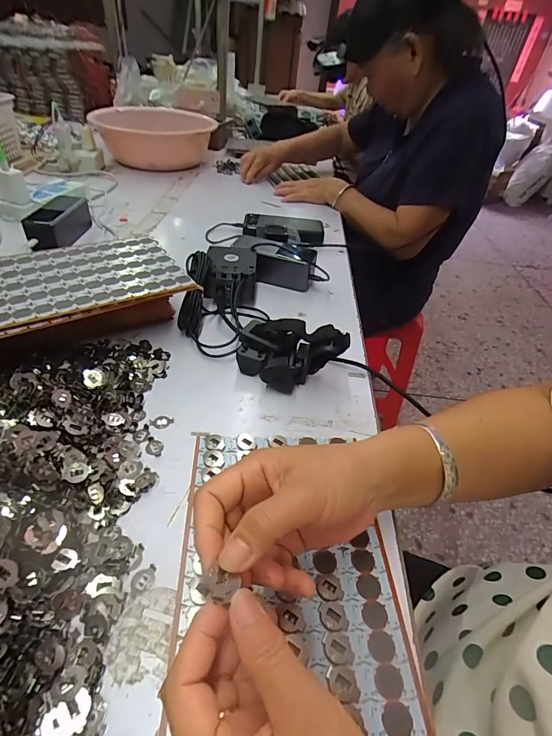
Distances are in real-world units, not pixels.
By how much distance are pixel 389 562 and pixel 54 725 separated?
0.231 m

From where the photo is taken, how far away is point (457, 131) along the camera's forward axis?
67.0 centimetres

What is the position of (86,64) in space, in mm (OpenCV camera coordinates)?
(-684, -1095, 1358)

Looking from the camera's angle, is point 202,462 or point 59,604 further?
point 202,462

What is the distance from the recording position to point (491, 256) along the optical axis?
7.944 ft

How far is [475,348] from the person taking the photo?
5.783ft

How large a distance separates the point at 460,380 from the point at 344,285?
1.065 meters

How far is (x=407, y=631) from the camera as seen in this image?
26.1 cm

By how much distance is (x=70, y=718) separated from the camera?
209mm

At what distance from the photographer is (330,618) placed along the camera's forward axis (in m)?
0.258

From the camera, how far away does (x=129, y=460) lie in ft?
1.105

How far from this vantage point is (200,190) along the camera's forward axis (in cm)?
96.2

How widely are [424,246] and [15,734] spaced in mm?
866

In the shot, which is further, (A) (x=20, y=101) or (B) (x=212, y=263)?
(A) (x=20, y=101)

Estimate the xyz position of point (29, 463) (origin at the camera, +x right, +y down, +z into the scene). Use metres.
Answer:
(-0.190, 0.073, 0.290)

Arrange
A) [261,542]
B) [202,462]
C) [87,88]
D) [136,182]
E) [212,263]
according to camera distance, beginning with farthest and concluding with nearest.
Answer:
[87,88] > [136,182] > [212,263] > [202,462] > [261,542]

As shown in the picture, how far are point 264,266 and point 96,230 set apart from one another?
1.186 feet

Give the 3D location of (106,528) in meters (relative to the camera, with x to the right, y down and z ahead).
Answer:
(-0.133, 0.126, 0.294)

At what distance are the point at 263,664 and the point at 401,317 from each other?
0.985 meters

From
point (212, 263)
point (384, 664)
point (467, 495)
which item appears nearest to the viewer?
point (384, 664)

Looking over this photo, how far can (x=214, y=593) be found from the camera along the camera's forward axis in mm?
191

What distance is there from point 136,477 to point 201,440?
0.066 metres

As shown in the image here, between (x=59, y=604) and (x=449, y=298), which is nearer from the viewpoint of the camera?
(x=59, y=604)
